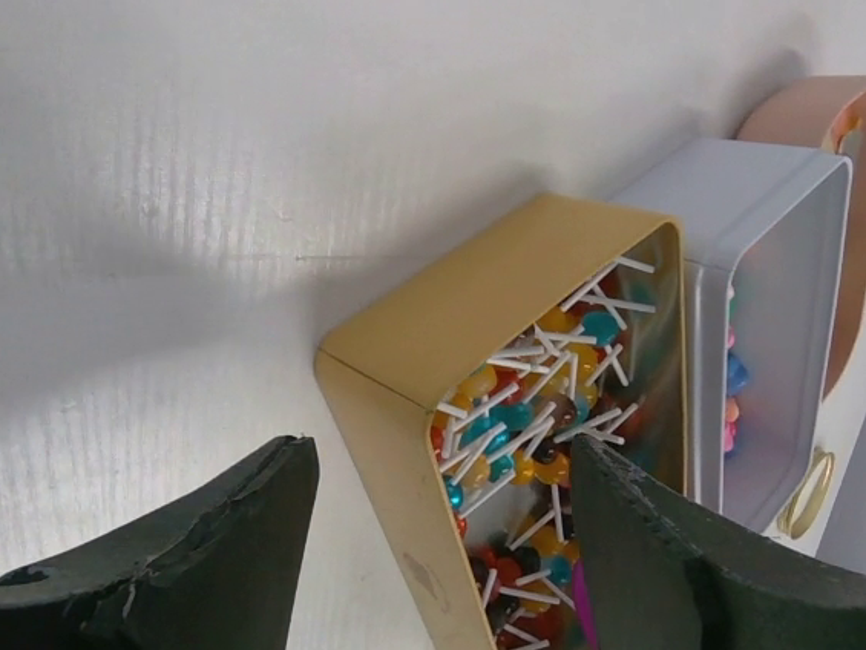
**Question:** How far ahead along the tool axis is the tan box at <397, 354> from the TCP?
**Answer:** Looks like 3.2 centimeters.

**Question:** How far is the tan box at <397, 354> laterally from where the fingertips are?
**Answer:** 1.1 centimeters to the left, more or less.

